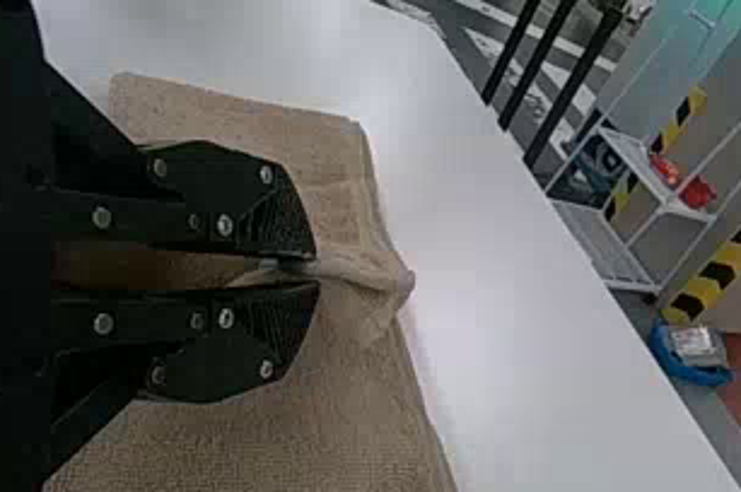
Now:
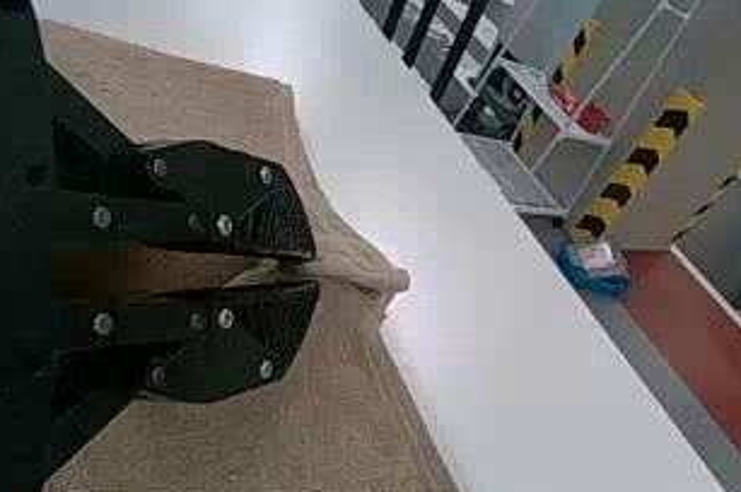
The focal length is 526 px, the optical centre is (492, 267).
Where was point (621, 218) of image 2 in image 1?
[721, 299]
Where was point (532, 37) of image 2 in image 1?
[632, 105]
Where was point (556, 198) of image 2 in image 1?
[649, 274]
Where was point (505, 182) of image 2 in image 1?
[596, 254]
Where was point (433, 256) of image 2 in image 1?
[566, 452]
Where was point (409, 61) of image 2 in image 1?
[504, 124]
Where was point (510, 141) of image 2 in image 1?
[602, 208]
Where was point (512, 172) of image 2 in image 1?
[603, 243]
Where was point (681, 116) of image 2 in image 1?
out of view
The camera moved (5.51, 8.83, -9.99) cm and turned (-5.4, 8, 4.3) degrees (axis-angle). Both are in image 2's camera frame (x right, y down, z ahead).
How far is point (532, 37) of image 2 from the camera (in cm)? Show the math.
Match in image 1: (632, 105)
Lens distortion: small
Corrected for the turn = (632, 105) rotated by (5.4, -8, -4.3) degrees = (545, 46)
Disparity in x = 545 - 532 = 13 px
Pixels from centre = 545 - 492 = 53 px
Depth = (focal length · move right - pixels from centre · move ahead) / disparity = (526 · 5.51 - 53 · (-9.99)) / 13 = (2898.26 - (-529.47)) / 13 = 3427.73 / 13 = 263.7 cm
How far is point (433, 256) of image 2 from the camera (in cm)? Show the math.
Match in image 1: (566, 452)
Lens distortion: small
Corrected for the turn = (566, 452) rotated by (5.4, -8, -4.3) degrees = (502, 393)
Disparity in y = 393 - 256 = 137 px
Pixels from centre = 393 - 267 = 126 px
Depth = (focal length · move down - pixels from centre · move ahead) / disparity = (526 · 8.83 - 126 · (-9.99)) / 137 = (4644.58 - (-1258.74)) / 137 = 5903.32 / 137 = 43.1 cm
